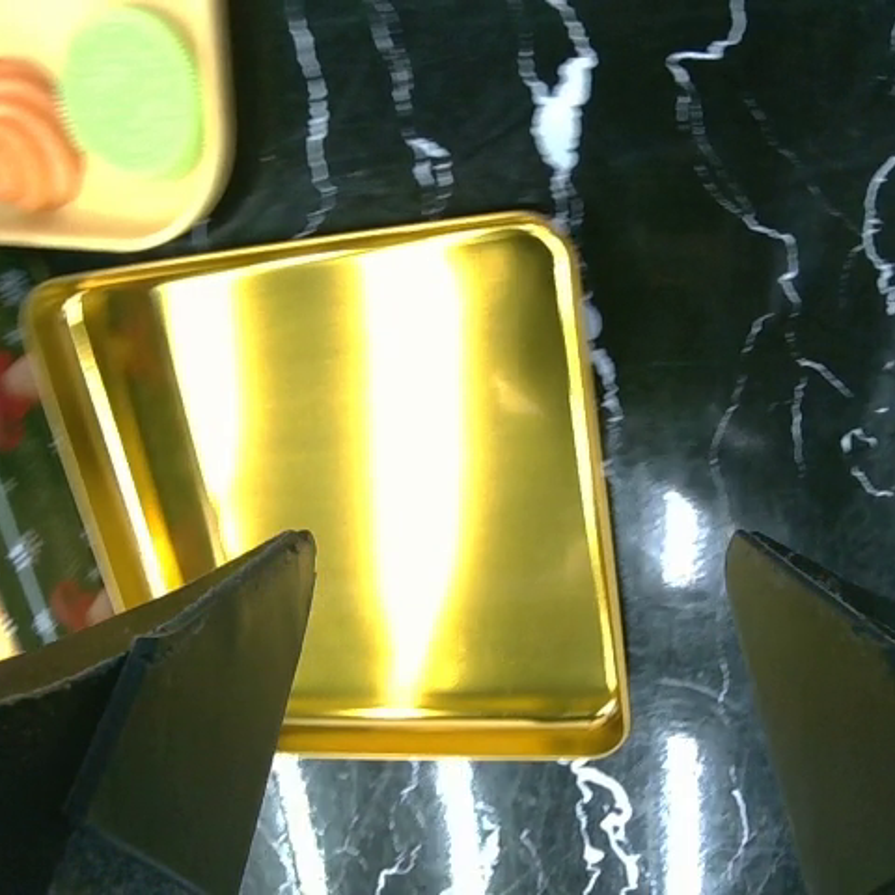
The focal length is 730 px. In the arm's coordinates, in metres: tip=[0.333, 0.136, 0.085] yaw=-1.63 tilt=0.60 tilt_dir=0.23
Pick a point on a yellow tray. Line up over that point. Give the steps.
Yellow tray: at (379, 390)
Where the gripper would land: (569, 447)
Gap right in the picture ≈ -0.059 m
Gap up in the picture ≈ 0.016 m
Picture right, in the arm's axes = (cos(yaw), sin(yaw)) = (cos(-1.63), sin(-1.63)) = (-0.059, -0.998)
Picture up, in the arm's axes = (-sin(yaw), cos(yaw)) = (0.998, -0.059)
Move = gap right · picture right + gap up · picture up = -0.059 · (-0.059, -0.998) + 0.016 · (0.998, -0.059) = (0.019, 0.058) m
New position = tip + move = (0.333, 0.136) + (0.019, 0.058) = (0.352, 0.194) m
Length of the move = √(0.019² + 0.058²) = 0.061 m
Lined up to begin with (within 0.02 m)? 0.061 ≥ 0.02, so no
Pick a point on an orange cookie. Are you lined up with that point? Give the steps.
Orange cookie: at (2, 135)
Where the gripper would land: (569, 447)
Gap right in the picture ≈ -0.159 m
Gap up in the picture ≈ 0.090 m
Picture right, in the arm's axes = (cos(yaw), sin(yaw)) = (cos(-1.63), sin(-1.63)) = (-0.059, -0.998)
Picture up, in the arm's axes = (-sin(yaw), cos(yaw)) = (0.998, -0.059)
Move = gap right · picture right + gap up · picture up = -0.159 · (-0.059, -0.998) + 0.090 · (0.998, -0.059) = (0.099, 0.153) m
New position = tip + move = (0.333, 0.136) + (0.099, 0.153) = (0.432, 0.289) m
Length of the move = √(0.099² + 0.153²) = 0.182 m
Lined up (within 0.02 m)? 0.182 ≥ 0.02, so no
